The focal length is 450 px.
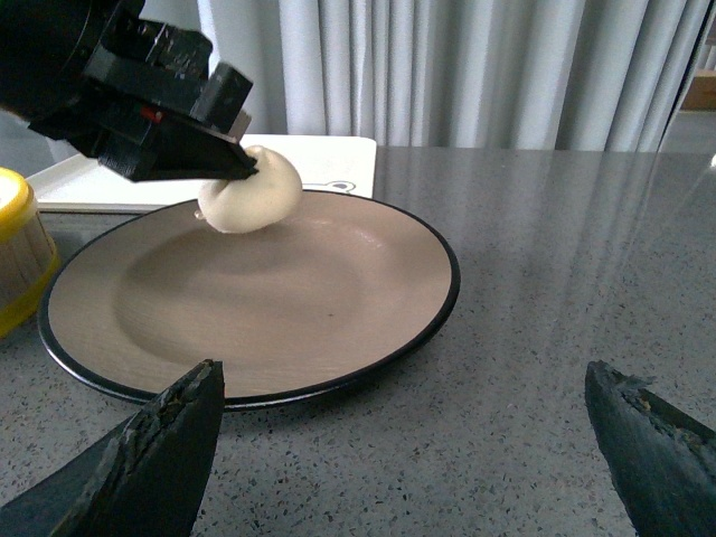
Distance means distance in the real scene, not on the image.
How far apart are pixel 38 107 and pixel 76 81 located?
0.062 ft

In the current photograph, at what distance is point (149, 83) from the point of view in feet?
0.594

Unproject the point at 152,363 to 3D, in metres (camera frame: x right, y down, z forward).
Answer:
(-0.090, 0.039, 0.195)

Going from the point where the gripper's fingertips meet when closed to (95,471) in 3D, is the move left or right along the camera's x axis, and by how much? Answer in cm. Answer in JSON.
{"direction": "left", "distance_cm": 4.7}

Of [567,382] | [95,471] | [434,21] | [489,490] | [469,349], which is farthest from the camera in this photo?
[434,21]

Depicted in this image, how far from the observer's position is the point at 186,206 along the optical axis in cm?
32.2

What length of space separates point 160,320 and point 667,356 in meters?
0.293

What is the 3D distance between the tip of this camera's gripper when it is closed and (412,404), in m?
0.132

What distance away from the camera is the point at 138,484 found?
69 mm

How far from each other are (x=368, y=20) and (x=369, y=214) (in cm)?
37.2

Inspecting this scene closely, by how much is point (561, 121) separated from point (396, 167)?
28.6 centimetres

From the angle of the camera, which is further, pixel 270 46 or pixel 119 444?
pixel 270 46

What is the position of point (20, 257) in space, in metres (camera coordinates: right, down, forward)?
(-0.213, -0.010, 0.279)

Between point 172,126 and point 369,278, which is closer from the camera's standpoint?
point 172,126

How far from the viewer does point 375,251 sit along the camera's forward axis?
0.982 ft

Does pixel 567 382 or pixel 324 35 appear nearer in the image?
pixel 567 382

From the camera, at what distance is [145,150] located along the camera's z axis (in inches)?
7.88

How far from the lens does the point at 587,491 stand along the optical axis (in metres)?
0.183

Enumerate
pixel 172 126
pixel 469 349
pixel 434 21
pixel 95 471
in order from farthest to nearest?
pixel 434 21, pixel 469 349, pixel 172 126, pixel 95 471

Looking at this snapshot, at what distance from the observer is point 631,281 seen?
33.6 cm

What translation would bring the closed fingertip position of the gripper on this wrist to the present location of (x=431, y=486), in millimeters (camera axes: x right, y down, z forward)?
(22, 66, 84)

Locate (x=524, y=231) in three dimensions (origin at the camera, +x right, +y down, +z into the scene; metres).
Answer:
(0.154, -0.040, 0.413)

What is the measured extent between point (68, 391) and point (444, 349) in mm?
205

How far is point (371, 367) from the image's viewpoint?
18.1 cm

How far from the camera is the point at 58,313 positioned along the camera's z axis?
0.209 meters

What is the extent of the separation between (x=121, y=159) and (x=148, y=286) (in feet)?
0.272

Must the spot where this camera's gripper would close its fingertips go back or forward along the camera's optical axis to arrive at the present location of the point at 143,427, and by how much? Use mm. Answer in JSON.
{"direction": "back", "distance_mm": 26}
